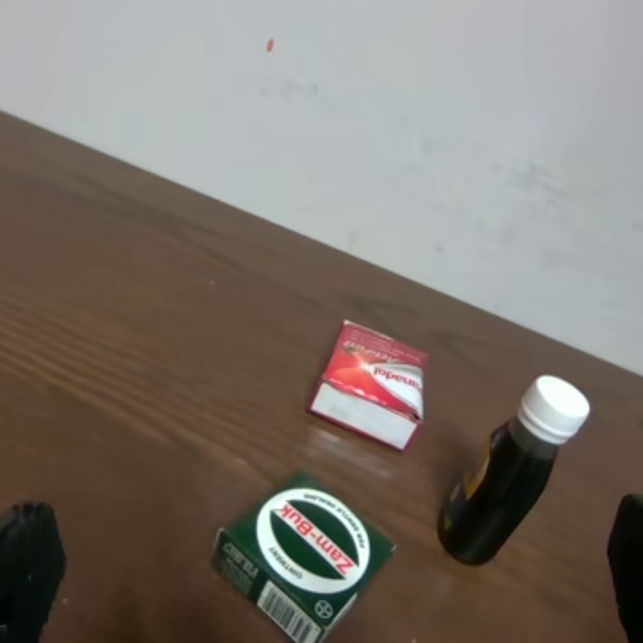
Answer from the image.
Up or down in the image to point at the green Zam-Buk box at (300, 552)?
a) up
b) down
b)
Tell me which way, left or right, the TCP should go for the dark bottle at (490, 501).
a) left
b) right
b)
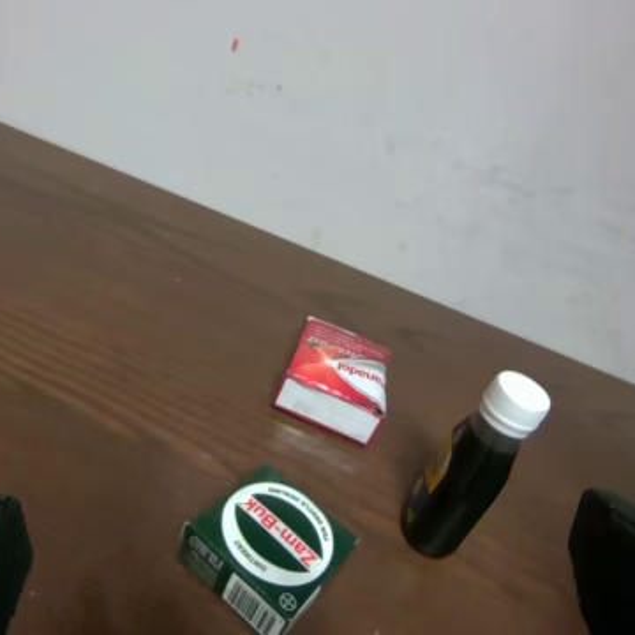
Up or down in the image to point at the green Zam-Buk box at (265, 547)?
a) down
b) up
a)
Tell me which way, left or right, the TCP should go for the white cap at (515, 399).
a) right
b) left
a)
